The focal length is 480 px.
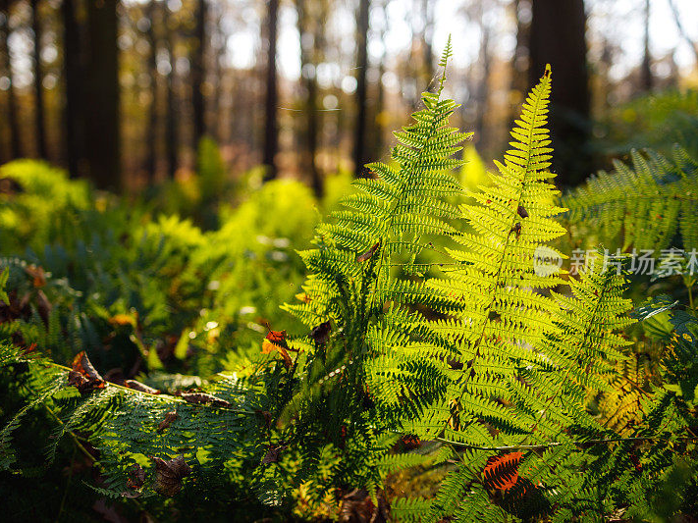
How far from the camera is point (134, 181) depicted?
855 inches

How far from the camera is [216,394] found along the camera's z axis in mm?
1087

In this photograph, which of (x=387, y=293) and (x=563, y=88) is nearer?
(x=387, y=293)

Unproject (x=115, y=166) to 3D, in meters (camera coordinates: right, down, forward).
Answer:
(-3.49, -1.42, 7.24)

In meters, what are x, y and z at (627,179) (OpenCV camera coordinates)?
(0.92, -0.27, 1.56)

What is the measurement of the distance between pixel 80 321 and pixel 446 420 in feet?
4.17

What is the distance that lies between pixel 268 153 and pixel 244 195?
591 centimetres

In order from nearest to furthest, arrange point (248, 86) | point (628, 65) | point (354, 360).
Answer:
point (354, 360), point (628, 65), point (248, 86)

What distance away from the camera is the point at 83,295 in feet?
6.93

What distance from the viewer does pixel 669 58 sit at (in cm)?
2418

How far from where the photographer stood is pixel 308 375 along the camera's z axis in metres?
0.93

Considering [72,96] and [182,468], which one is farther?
[72,96]

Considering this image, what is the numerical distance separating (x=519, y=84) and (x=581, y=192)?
8.87m

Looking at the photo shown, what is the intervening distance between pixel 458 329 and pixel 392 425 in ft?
0.76

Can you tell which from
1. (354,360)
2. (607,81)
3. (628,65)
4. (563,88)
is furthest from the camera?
(628,65)

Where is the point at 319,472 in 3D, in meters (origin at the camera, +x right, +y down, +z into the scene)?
(-0.06, 0.43, 0.98)

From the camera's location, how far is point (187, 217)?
217 inches

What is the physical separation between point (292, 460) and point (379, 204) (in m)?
0.56

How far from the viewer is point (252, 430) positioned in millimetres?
986

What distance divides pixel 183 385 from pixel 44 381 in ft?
1.02

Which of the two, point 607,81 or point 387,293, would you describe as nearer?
point 387,293

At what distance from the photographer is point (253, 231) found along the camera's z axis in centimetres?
306

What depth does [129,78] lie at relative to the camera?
21.0 meters
